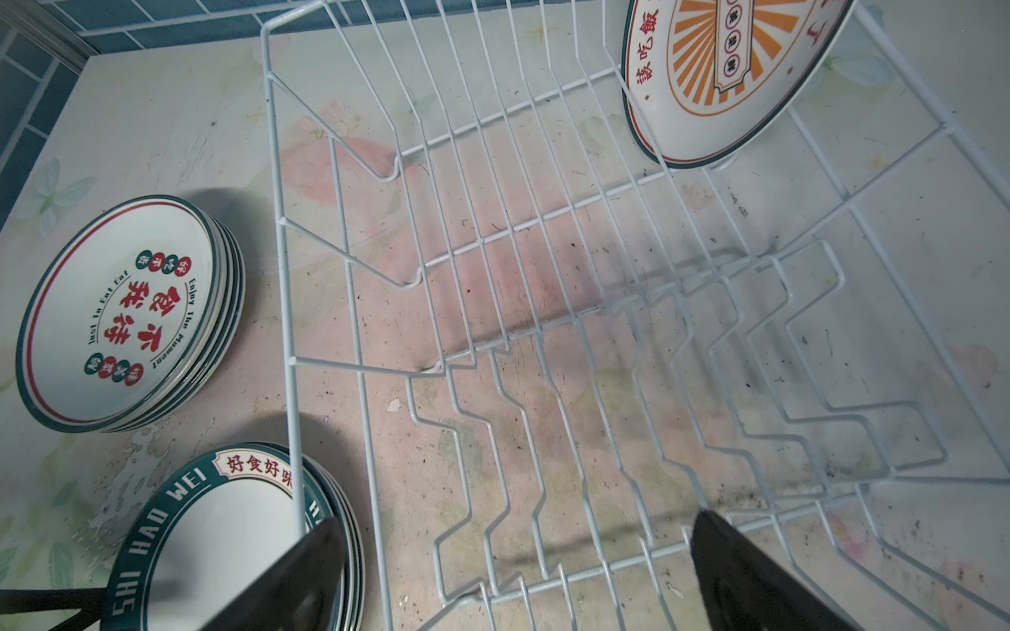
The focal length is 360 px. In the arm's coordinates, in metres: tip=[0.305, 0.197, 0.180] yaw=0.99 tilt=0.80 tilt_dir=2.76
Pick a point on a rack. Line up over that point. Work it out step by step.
Rack: at (546, 305)
Spot straight below the gripper: (557, 484)
Gap right in the picture ≈ -0.001 m
Gap up in the picture ≈ 0.126 m
Picture right, in the arm's axes = (cos(yaw), sin(yaw)) = (cos(0.99), sin(0.99)) = (0.549, 0.836)
Picture up, in the arm's axes = (-sin(yaw), cos(yaw)) = (-0.836, 0.549)
Move = gap right · picture right + gap up · picture up = -0.001 · (0.549, 0.836) + 0.126 · (-0.836, 0.549) = (-0.106, 0.068) m
Goal = tip + move = (0.305, 0.197) + (-0.106, 0.068) = (0.199, 0.265) m
Length of the move = √((-0.106)² + 0.068²) = 0.126 m
Lined up already (within 0.02 m)? 0.126 ≥ 0.02, so no
